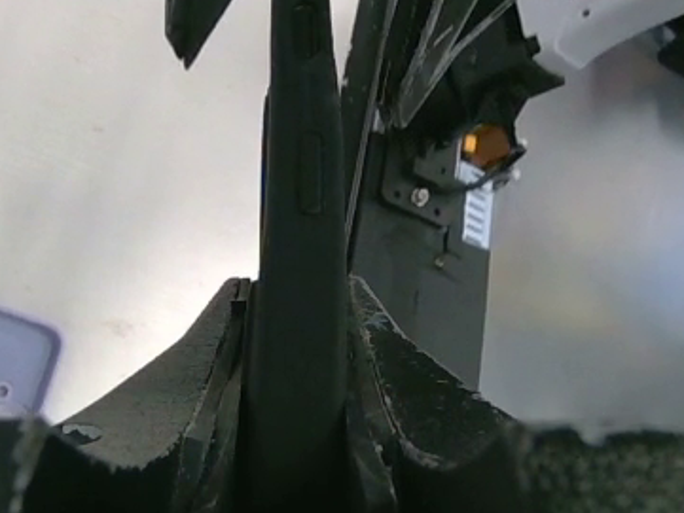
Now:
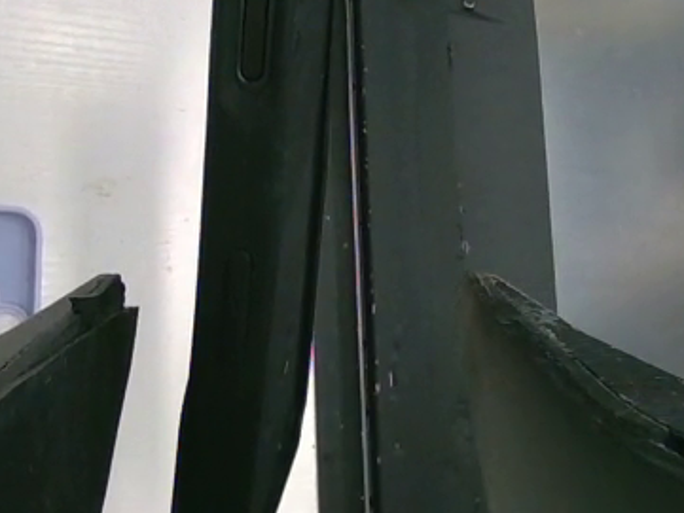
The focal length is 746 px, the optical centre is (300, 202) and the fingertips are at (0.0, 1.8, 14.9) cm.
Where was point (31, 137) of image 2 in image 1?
[76, 270]
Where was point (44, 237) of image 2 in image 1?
[63, 355]
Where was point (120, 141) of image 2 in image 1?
[144, 294]
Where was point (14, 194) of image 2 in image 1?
[49, 312]
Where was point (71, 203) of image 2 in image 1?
[91, 333]
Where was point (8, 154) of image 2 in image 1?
[55, 279]
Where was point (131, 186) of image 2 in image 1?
[142, 333]
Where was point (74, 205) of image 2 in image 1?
[94, 335]
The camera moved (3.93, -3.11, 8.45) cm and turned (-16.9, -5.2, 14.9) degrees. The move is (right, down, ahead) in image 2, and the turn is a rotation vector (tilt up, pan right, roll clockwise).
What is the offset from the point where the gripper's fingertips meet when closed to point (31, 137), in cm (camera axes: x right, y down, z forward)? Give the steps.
Same point in image 1: (76, 270)
Lens distortion: small
With the camera's turn undone = (76, 270) rotated by (16.9, 5.2, -14.9) degrees = (143, 97)
Parallax in x = 143 − 31 = 112 px
Pixels from centre = 143 − 300 = -157 px
Depth = (focal length × move right − pixels from centre × move ahead) / parallax = (746 × 3.93 − (-157) × 8.45) / 112 = (2931.78 − (-1326.65)) / 112 = 4258.43 / 112 = 38.0 cm
Right of the camera = (x − centre x) × depth / focal length = (31 − 300) × 38.0 / 746 = -13.7 cm
Down from the camera = (y − centre y) × depth / focal length = (137 − 202) × 38.0 / 746 = -3.3 cm
Offset = (right, down, depth) − fingertips = (-13.7, -3.3, 38.0) − (0.0, 1.8, 14.9) = (-13.7, -5.1, 23.1) cm
Between the fingers? no
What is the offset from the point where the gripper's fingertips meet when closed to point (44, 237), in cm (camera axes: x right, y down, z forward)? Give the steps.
Same point in image 1: (63, 355)
Lens distortion: small
With the camera's turn undone = (63, 355) rotated by (16.9, 5.2, -14.9) degrees = (157, 179)
Parallax in x = 157 − 44 = 113 px
Pixels from centre = 157 − 300 = -143 px
Depth = (focal length × move right − pixels from centre × move ahead) / parallax = (746 × 3.93 − (-143) × 8.45) / 113 = (2931.78 − (-1208.35)) / 113 = 4140.13 / 113 = 36.6 cm
Right of the camera = (x − centre x) × depth / focal length = (44 − 300) × 36.6 / 746 = -12.6 cm
Down from the camera = (y − centre y) × depth / focal length = (237 − 202) × 36.6 / 746 = 1.7 cm
Offset = (right, down, depth) − fingertips = (-12.6, 1.7, 36.6) − (0.0, 1.8, 14.9) = (-12.6, -0.1, 21.7) cm
Between the fingers? no
